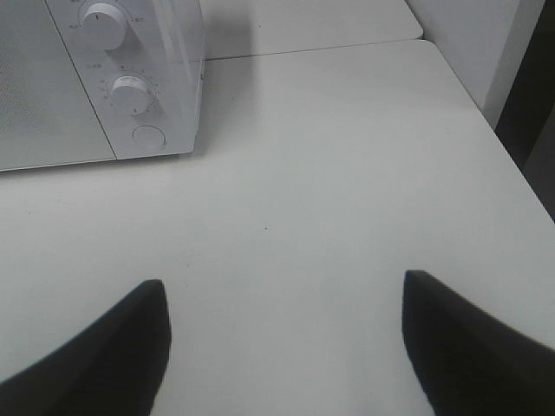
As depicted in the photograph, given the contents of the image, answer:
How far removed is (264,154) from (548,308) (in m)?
0.33

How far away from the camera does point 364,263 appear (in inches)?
16.46

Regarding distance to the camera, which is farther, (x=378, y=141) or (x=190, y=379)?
(x=378, y=141)

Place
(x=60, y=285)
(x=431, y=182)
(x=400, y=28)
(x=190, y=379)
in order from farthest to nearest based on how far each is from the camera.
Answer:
(x=400, y=28) > (x=431, y=182) > (x=60, y=285) > (x=190, y=379)

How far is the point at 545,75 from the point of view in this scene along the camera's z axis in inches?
20.93

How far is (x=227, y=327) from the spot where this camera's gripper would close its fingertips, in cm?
28.1

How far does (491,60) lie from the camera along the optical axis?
0.53 meters

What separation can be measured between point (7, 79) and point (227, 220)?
0.25 meters

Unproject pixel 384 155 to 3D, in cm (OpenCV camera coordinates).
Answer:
(12.8, -4.4, 52.0)

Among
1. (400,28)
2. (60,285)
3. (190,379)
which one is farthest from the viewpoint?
(400,28)

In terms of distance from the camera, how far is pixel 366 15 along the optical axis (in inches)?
30.05

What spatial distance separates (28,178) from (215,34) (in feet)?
1.27

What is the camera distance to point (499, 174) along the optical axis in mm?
489

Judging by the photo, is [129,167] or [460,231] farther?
[129,167]

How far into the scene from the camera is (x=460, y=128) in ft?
1.79

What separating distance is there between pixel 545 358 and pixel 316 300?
324 millimetres

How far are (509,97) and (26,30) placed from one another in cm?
54.0

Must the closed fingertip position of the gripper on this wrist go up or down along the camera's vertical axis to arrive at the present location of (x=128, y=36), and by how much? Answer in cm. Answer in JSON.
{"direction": "up", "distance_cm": 18.5}

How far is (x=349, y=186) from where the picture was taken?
488 millimetres

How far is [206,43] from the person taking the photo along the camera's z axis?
0.72 m

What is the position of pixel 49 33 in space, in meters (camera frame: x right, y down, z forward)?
(-0.206, -0.144, 0.397)

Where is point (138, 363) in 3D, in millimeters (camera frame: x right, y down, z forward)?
(-31, 38, 96)

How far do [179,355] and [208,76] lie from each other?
1.412 feet

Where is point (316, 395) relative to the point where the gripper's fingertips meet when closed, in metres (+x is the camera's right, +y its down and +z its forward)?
(0.025, 0.118, 0.222)

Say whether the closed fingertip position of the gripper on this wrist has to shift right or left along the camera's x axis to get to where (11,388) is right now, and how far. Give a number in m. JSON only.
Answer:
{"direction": "left", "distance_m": 0.048}

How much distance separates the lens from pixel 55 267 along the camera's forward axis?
0.44m

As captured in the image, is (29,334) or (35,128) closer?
(29,334)
